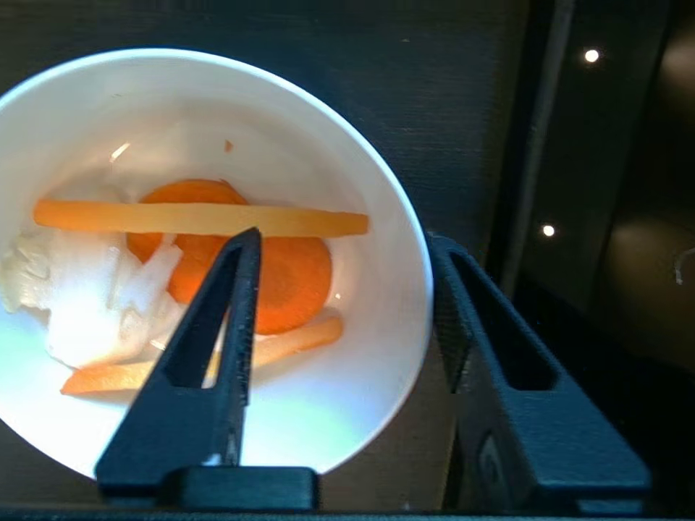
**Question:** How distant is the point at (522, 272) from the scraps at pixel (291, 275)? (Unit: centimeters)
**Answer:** approx 7.7 cm

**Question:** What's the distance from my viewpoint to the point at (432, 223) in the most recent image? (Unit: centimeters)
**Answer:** Roughly 15.1 cm from the viewpoint.

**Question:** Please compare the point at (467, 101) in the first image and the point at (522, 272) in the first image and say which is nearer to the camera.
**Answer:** The point at (467, 101) in the first image, I think.

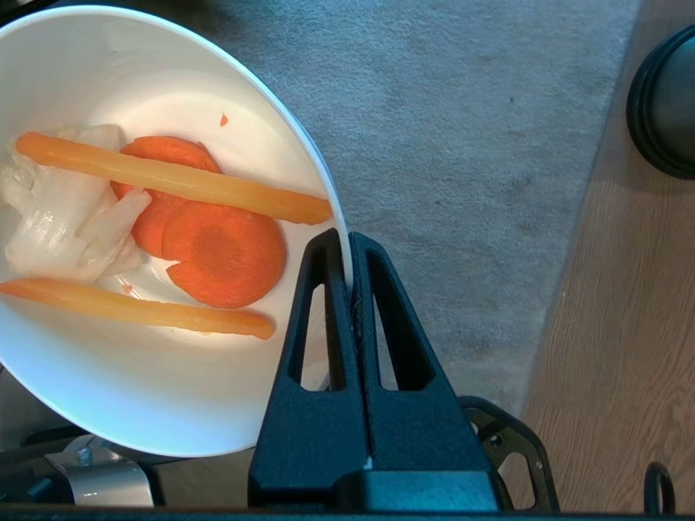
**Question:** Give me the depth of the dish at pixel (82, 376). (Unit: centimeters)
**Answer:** Somewhere near 14.1 cm.

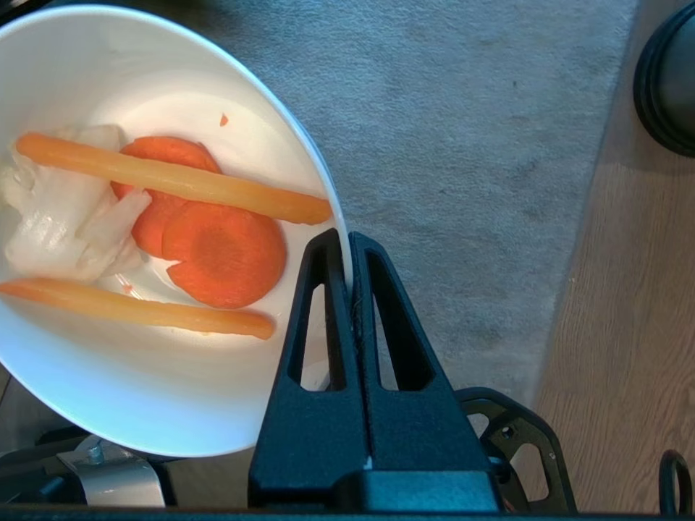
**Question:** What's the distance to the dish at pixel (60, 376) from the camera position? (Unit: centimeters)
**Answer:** Depth: 13.7 cm.

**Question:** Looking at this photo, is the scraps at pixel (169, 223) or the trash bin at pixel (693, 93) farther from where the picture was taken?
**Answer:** the trash bin

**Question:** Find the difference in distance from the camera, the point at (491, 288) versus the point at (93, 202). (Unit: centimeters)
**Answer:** 65.7 cm.

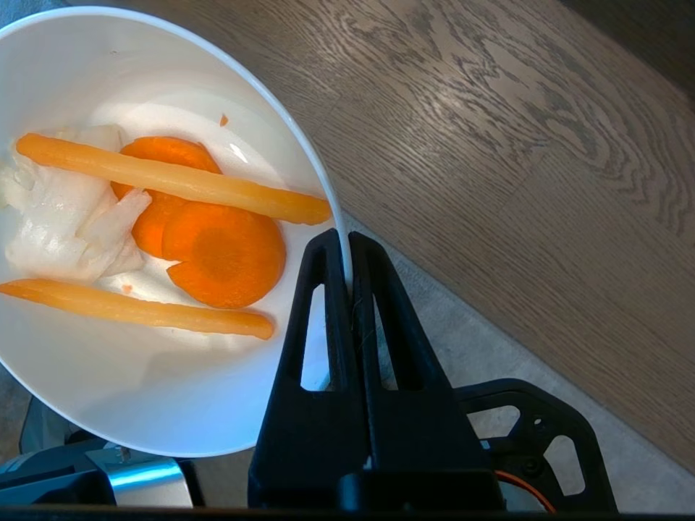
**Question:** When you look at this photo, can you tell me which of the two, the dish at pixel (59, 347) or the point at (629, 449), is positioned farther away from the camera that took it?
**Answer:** the point at (629, 449)

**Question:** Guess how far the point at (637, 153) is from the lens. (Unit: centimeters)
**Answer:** I'd say 72.6 cm.

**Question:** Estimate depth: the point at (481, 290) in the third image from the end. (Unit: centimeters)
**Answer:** Approximately 79.7 cm.

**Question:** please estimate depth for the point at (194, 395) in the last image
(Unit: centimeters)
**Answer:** 15.3 cm from the camera.

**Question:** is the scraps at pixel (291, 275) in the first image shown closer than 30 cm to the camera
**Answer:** yes

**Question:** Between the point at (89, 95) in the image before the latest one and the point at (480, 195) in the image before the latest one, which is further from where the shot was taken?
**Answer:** The more distant is the point at (480, 195) in the image before the latest one.

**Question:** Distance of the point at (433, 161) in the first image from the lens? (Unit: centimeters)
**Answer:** 14.4 cm from the camera.

